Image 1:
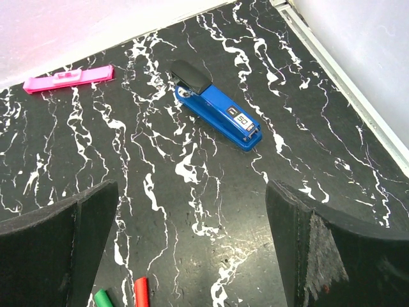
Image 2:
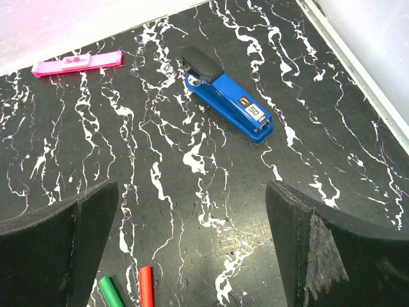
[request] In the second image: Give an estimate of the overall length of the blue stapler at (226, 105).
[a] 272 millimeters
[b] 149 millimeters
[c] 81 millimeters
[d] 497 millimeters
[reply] [b] 149 millimeters
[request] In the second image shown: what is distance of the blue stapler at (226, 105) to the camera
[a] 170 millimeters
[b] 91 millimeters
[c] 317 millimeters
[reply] [c] 317 millimeters
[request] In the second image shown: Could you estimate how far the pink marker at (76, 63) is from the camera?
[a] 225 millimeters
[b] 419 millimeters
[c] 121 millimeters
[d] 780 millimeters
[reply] [b] 419 millimeters
